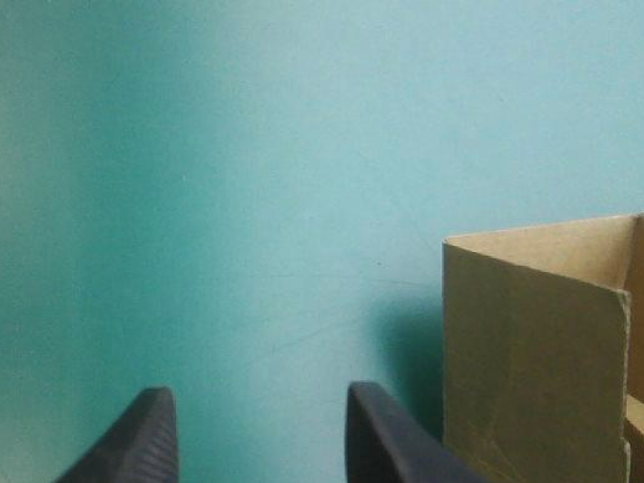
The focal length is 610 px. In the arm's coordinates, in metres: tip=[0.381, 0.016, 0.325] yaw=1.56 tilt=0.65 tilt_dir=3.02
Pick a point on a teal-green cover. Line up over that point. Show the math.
Teal-green cover: at (236, 186)
Where the gripper would land: (227, 441)
Gap right in the picture ≈ 0.008 m
Gap up in the picture ≈ 0.163 m
Picture right, in the arm's axes = (cos(yaw), sin(yaw)) = (cos(1.56), sin(1.56)) = (0.011, 1.000)
Picture up, in the arm's axes = (-sin(yaw), cos(yaw)) = (-1.000, 0.011)
Move = gap right × picture right + gap up × picture up = 0.008 × (0.011, 1.000) + 0.163 × (-1.000, 0.011) = (-0.163, 0.010) m
Target = tip + move = (0.381, 0.016) + (-0.163, 0.010) = (0.218, 0.026) m
Length of the move = √((-0.163)² + 0.010²) = 0.163 m
Lined up already (within 0.02 m)? 0.163 ≥ 0.02, so no
